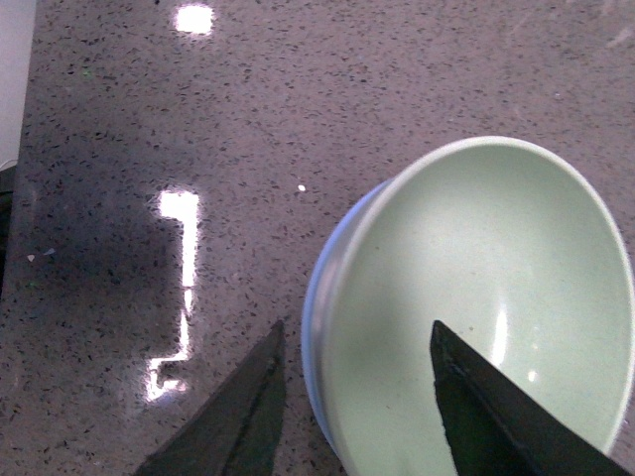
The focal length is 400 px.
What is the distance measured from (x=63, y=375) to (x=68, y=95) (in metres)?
0.127

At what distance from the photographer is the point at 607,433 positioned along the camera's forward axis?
0.147 metres

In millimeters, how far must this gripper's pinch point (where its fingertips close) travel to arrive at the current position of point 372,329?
72

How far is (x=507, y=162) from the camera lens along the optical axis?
0.141m

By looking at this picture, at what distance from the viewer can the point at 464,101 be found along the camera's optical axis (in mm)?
223

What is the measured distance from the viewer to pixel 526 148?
132mm

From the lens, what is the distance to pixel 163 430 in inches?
6.66

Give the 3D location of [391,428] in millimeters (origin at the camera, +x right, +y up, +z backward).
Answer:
(29, -74, -156)

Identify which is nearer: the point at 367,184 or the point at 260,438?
the point at 260,438

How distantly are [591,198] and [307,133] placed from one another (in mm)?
127

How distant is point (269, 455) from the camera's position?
0.086 meters

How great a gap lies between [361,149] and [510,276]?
9.6cm

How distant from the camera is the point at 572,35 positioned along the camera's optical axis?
0.247 m

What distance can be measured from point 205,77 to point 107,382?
149 mm

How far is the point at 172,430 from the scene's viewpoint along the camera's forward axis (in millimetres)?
170

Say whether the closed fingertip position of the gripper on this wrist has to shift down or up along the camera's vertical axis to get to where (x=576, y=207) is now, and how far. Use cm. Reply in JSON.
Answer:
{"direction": "up", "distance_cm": 3.6}

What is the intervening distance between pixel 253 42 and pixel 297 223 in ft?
0.322

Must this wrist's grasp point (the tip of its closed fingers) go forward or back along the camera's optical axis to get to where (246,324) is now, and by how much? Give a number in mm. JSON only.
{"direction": "forward", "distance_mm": 82}

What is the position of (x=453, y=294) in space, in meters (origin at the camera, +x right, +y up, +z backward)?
(0.064, -0.024, -0.185)

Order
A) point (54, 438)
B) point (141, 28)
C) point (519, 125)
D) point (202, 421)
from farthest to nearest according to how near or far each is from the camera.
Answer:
1. point (519, 125)
2. point (141, 28)
3. point (54, 438)
4. point (202, 421)

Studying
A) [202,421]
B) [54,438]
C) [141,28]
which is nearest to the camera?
[202,421]

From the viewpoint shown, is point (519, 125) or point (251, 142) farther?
point (519, 125)

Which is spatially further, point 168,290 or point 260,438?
point 168,290

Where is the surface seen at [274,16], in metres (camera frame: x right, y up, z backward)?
(-0.023, 0.120, -0.208)

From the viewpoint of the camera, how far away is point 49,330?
0.548ft

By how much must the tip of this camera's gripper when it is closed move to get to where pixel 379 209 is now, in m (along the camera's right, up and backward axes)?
(0.012, 0.033, -0.025)

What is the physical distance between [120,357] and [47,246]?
0.192 feet
